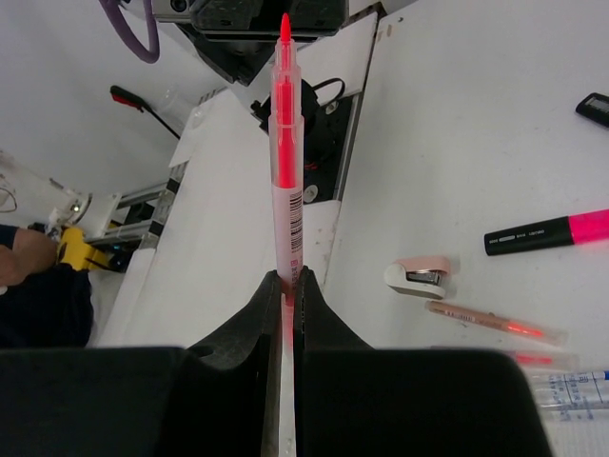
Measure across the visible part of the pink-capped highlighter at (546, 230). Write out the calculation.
Actual size ≈ 2.4 cm
Endpoints: (545, 221), (549, 247)
Size in the image = √((549 - 545)² + (247 - 221)²) = 26 px
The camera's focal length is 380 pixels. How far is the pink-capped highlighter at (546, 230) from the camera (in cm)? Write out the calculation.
Distance = focal length × actual size / size in the image = 380 × 2.4 / 26 = 35.1 cm
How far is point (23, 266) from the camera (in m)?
1.057
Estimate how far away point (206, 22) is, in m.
0.141
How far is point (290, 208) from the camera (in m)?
0.122
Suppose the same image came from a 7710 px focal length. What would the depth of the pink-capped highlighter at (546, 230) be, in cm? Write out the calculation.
Distance = focal length × actual size / size in the image = 7710 × 2.4 / 26 = 711.7 cm
